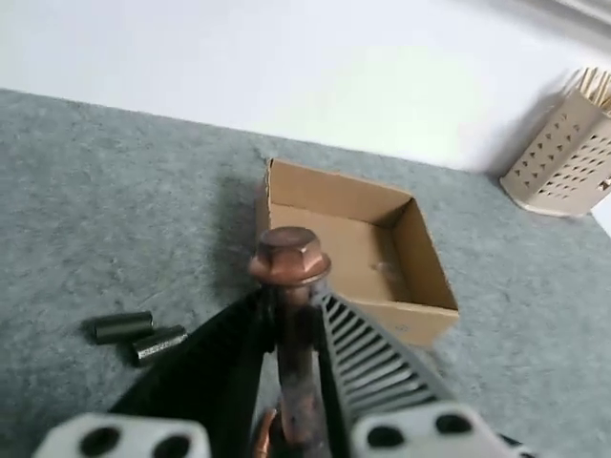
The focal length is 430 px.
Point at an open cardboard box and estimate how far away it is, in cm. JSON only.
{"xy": [355, 250], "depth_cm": 42.2}
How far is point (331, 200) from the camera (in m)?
0.434
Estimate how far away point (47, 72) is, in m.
0.412
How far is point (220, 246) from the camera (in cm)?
36.7
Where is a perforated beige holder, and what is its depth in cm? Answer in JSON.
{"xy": [563, 157], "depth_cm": 55.0}
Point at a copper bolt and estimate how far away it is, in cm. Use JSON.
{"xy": [288, 259], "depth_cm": 10.1}
